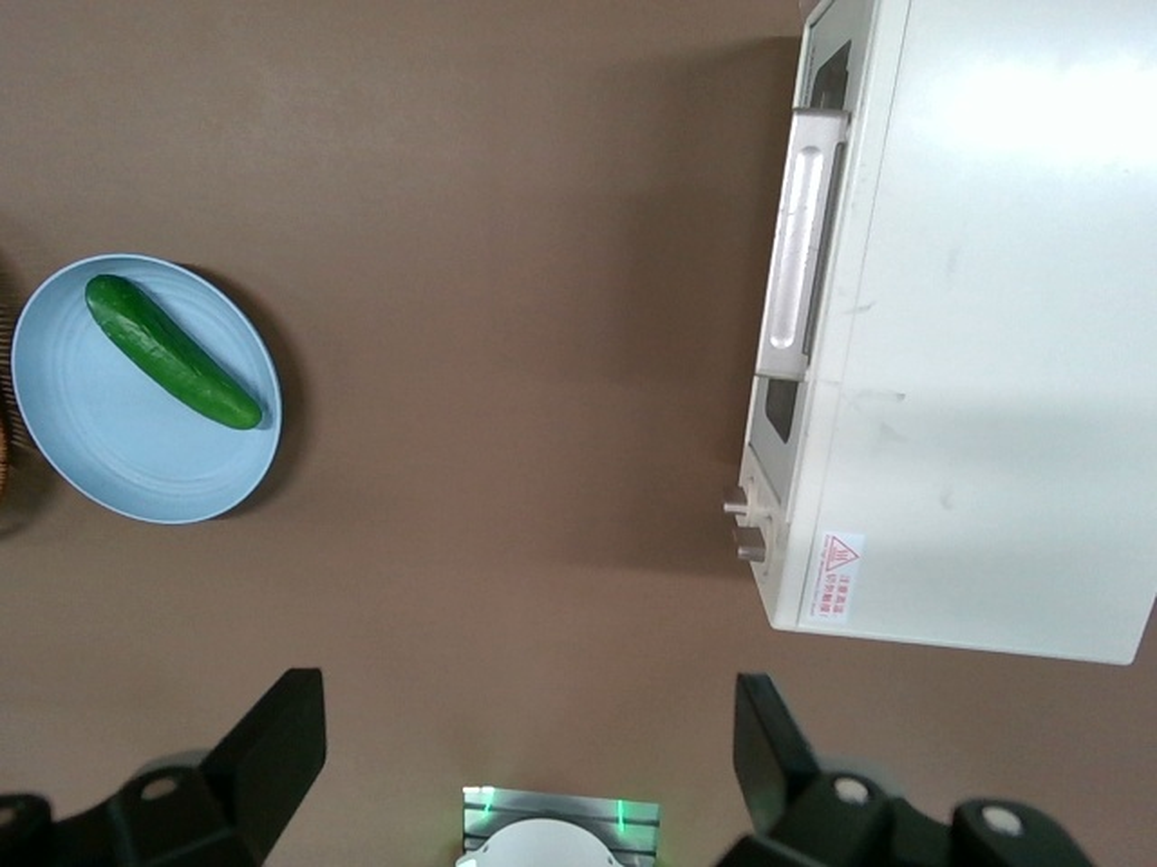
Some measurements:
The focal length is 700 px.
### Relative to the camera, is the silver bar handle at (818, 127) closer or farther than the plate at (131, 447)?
closer

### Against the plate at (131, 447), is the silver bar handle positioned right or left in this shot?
right

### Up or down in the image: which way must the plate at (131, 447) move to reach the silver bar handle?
up

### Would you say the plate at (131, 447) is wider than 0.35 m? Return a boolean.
false

